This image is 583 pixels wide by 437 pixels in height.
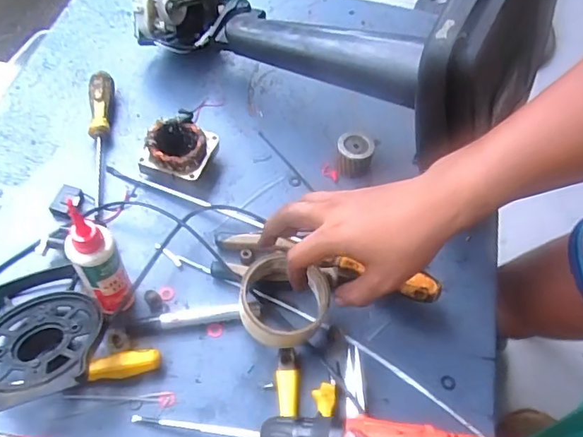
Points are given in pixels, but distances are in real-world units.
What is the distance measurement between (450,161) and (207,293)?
0.278m

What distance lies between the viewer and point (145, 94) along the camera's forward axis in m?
0.717

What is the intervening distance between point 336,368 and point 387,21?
1.940 ft

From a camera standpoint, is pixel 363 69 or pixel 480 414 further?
pixel 363 69

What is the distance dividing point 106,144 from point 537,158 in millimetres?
490

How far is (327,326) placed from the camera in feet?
1.722

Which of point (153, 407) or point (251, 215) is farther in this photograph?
point (251, 215)

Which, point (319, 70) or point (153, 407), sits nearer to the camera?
point (153, 407)

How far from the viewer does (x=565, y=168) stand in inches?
14.97

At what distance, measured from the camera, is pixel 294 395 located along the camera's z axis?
1.592 feet

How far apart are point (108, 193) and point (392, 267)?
0.364m

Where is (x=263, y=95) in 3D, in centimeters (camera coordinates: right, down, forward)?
(-4.0, -16.7, 73.2)

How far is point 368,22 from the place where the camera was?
848mm

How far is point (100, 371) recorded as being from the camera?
0.469 meters

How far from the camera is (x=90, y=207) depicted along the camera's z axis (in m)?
0.595

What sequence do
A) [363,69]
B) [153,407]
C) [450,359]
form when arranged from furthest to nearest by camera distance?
[363,69], [450,359], [153,407]

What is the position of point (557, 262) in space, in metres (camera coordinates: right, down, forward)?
(0.357, 0.061, 0.726)

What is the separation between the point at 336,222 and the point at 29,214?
0.370m

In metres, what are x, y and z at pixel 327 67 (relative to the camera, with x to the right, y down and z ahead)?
(0.038, -0.169, 0.608)

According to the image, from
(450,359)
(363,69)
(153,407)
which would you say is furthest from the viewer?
(363,69)

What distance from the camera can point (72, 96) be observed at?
69.9 centimetres

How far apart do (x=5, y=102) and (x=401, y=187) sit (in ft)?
1.779

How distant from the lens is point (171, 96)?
28.57 inches
